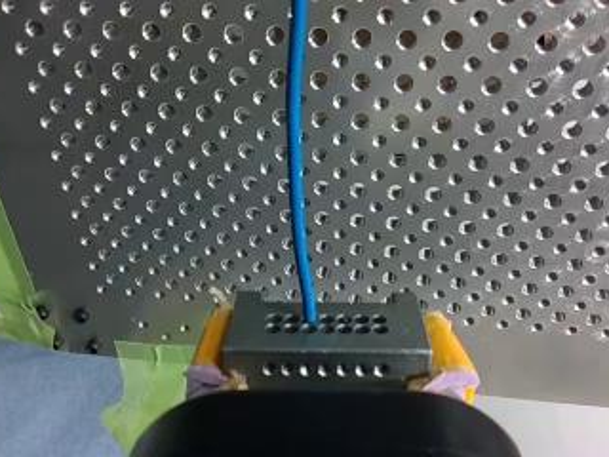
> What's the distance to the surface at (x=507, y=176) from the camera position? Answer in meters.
about 0.290 meters
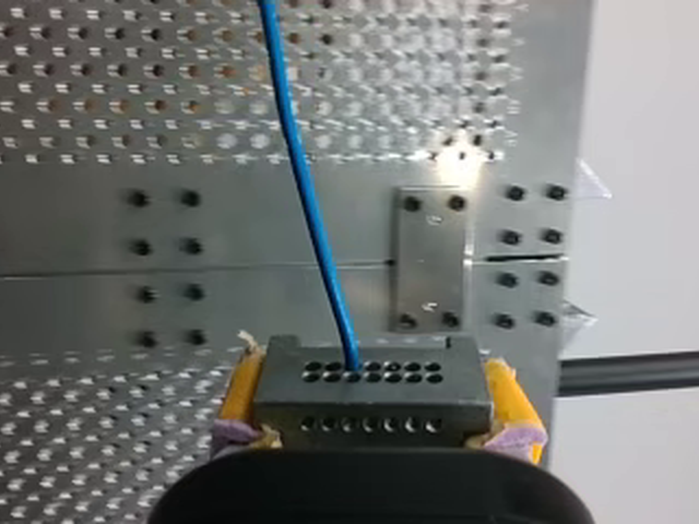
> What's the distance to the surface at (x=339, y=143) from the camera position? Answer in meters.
about 0.415 meters
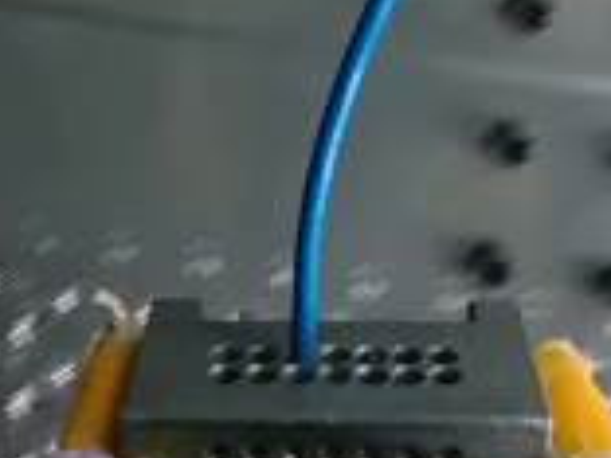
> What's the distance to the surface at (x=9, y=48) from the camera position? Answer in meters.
about 0.267 meters
